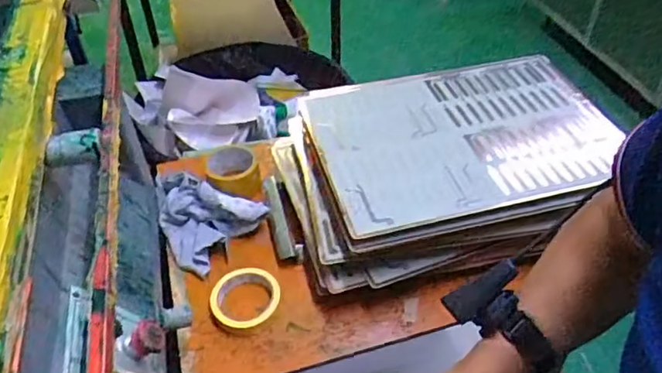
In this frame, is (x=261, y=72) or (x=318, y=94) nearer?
(x=318, y=94)

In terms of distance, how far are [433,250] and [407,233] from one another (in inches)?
2.16

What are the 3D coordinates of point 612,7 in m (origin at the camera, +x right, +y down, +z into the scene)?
(0.966, -0.613, 1.920)

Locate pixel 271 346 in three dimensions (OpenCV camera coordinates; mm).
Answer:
(-79, 213, 746)

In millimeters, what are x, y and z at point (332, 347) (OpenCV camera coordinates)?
(2, 212, 740)

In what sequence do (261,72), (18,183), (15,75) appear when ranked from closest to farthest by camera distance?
(18,183), (15,75), (261,72)

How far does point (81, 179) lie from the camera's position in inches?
27.29

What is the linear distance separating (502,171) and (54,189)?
57.2 centimetres

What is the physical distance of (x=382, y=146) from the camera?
841 millimetres

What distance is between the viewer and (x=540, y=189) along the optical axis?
29.94 inches

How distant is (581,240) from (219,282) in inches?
19.66

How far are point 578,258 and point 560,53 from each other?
1.680 m

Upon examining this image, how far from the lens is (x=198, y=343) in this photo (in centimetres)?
75.2

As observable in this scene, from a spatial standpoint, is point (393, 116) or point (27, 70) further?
point (393, 116)

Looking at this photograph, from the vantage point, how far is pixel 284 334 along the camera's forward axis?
757 mm

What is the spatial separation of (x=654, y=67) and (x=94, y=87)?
182.1 cm

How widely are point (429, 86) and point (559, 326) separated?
530 millimetres

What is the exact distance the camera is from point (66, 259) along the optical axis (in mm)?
595

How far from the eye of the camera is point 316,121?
2.845 feet

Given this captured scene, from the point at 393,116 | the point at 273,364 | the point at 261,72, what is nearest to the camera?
the point at 273,364

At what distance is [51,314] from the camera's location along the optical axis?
1.768 feet

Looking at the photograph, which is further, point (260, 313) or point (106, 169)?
point (260, 313)

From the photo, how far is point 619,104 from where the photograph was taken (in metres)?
1.870
